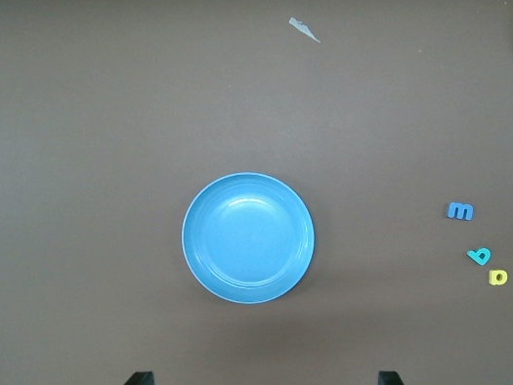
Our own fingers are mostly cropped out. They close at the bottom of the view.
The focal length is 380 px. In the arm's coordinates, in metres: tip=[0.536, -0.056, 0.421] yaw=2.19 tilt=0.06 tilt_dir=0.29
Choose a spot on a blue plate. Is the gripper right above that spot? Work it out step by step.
Blue plate: at (247, 230)
Spot straight below the gripper: (290, 236)
Error right in the picture ≈ -0.066 m
Error up in the picture ≈ 0.011 m
Picture right, in the arm's axes = (cos(yaw), sin(yaw)) = (cos(2.19), sin(2.19)) = (-0.580, 0.814)
Picture up, in the arm's axes = (-sin(yaw), cos(yaw)) = (-0.814, -0.580)
Move = error right * picture right + error up * picture up = -0.066 * (-0.580, 0.814) + 0.011 * (-0.814, -0.580) = (0.029, -0.060) m
Target = tip + move = (0.536, -0.056) + (0.029, -0.060) = (0.565, -0.116) m
Distance to move = sqrt(0.029^2 + (-0.060)^2) = 0.067 m
Lined up (within 0.02 m)? 0.067 >= 0.02, so no
